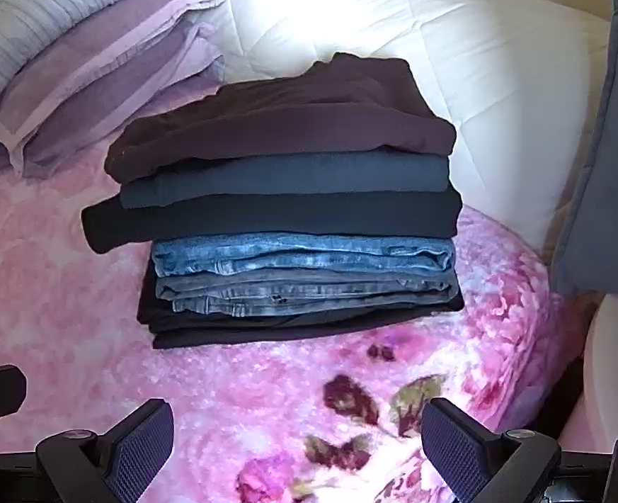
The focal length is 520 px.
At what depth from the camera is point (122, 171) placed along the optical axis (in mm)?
429

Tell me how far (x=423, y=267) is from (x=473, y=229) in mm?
137

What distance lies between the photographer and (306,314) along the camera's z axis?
0.487 meters

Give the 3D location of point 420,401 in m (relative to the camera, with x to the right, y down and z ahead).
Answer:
(0.099, 0.130, 0.439)

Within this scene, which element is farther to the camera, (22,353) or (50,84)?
(50,84)

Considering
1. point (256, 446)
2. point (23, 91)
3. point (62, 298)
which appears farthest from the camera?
point (23, 91)

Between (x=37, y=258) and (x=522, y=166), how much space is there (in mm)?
596

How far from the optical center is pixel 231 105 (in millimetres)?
484

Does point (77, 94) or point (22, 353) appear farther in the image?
point (77, 94)

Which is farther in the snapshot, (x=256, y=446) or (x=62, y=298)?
(x=62, y=298)

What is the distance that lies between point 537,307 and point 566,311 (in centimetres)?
7.8

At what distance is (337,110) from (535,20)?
11.70 inches

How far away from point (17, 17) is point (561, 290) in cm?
88.1

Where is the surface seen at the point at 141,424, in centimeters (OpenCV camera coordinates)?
(-3.6, 3.7, 10.3)

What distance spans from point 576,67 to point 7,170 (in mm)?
831

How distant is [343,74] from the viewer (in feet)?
1.765

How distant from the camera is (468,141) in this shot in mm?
598

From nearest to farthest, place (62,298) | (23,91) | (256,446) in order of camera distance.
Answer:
(256,446) < (62,298) < (23,91)

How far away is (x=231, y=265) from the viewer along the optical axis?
1.566 feet

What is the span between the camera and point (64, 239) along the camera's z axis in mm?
622

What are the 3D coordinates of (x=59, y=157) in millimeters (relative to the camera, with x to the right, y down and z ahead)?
(-388, -151, 746)

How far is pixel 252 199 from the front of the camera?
1.518 ft

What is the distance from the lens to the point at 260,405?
0.434 meters
